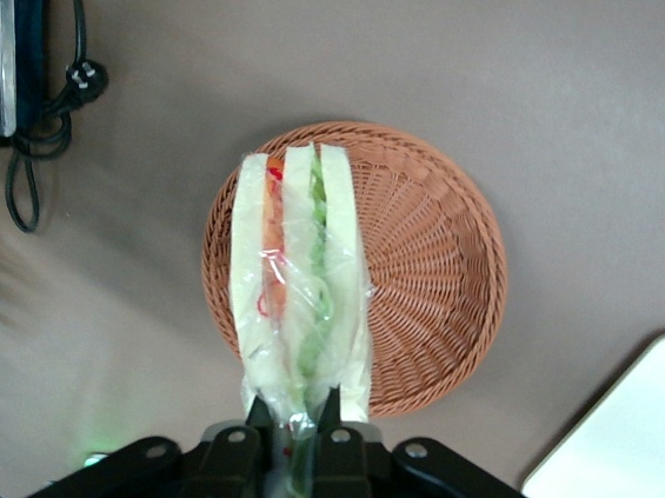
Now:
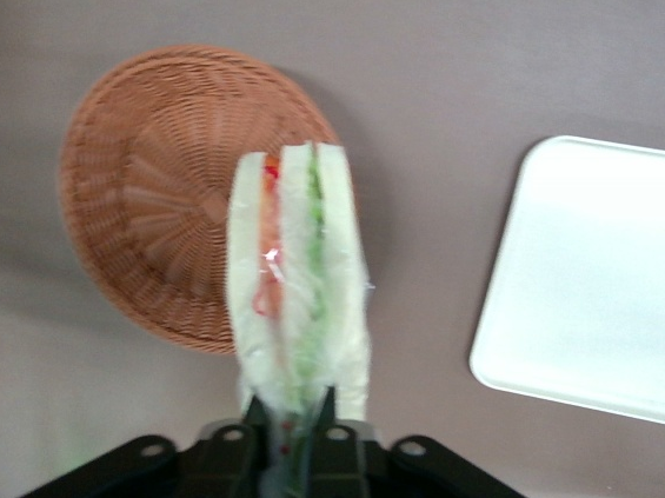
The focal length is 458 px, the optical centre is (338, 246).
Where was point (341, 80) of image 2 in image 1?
[519, 207]
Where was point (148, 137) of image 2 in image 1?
hidden
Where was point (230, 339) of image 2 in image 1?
hidden
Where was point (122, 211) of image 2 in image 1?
hidden
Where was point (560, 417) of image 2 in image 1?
out of view
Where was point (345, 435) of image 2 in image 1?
on the gripper
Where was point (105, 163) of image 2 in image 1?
hidden
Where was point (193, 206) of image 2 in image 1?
hidden
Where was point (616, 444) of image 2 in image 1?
out of view
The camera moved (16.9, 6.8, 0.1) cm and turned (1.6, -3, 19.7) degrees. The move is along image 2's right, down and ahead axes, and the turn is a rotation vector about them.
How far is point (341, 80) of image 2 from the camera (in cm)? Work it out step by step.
Same point in image 1: (519, 207)
Lens distortion: small
Corrected for the turn = (519, 207) rotated by (-1.6, 3, -19.7) degrees = (524, 155)
Parallax in x = 524 − 341 = 183 px
Pixels from centre = 524 − 338 = 186 px
Depth = (focal length × move right − pixels from centre × move ahead) / parallax = (458 × 16.9 − 186 × 0.1) / 183 = (7740.2 − 18.6) / 183 = 7721.6 / 183 = 42.2 cm
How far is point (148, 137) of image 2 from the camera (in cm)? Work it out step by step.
Same point in image 1: hidden, so can't triangulate
Depth ≈ 45.5 cm
